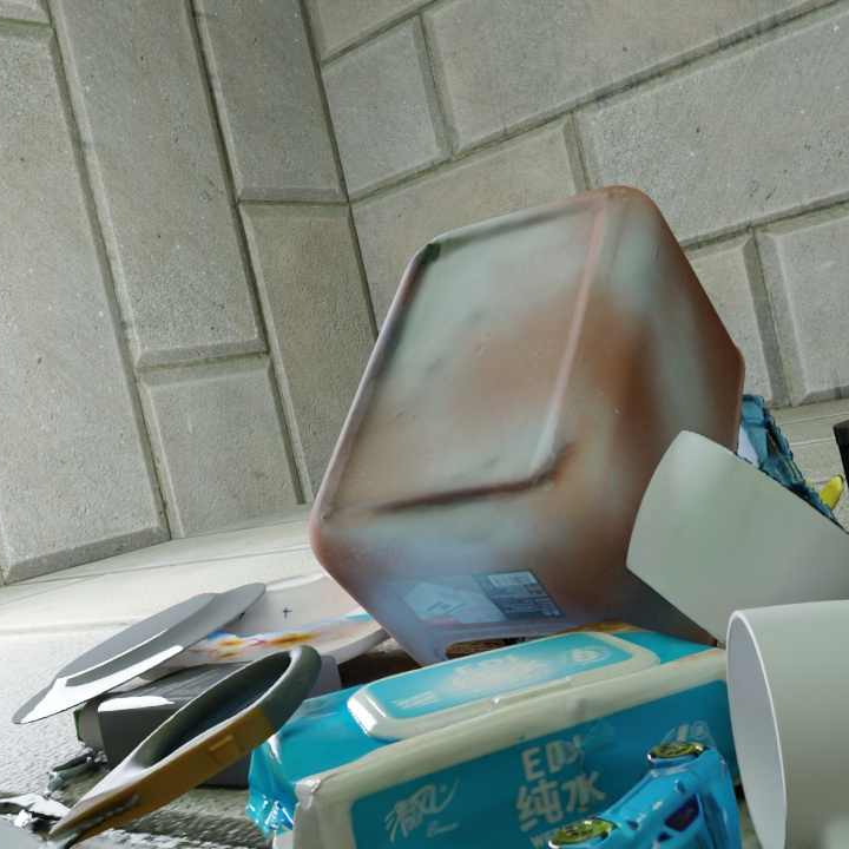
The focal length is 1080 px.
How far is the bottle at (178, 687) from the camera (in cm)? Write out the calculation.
Endpoints: (80, 709), (335, 691)
True size ≈ 15.0 cm
Size in pixels = √((335 - 80)² + (709 - 691)²) = 256 px
Distance from the camera = focal length × true size / size in pixels = 1080 × 15.0 / 256 = 63.3 cm
